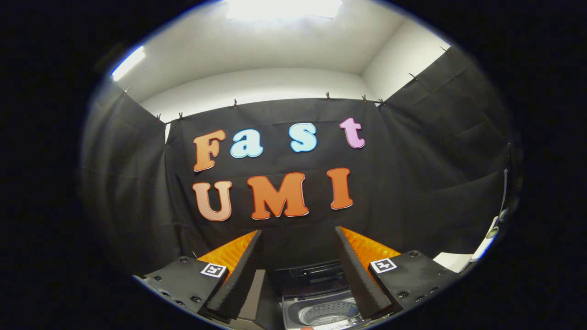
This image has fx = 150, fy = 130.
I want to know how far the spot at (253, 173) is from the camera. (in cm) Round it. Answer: 94 centimeters.
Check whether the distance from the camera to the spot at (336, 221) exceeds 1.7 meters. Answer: No.
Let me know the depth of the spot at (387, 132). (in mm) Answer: 1151 millimeters.
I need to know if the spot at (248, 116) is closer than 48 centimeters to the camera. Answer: No.
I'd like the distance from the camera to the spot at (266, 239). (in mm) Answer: 839 millimeters.
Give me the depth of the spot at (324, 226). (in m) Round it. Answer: 0.89 meters.
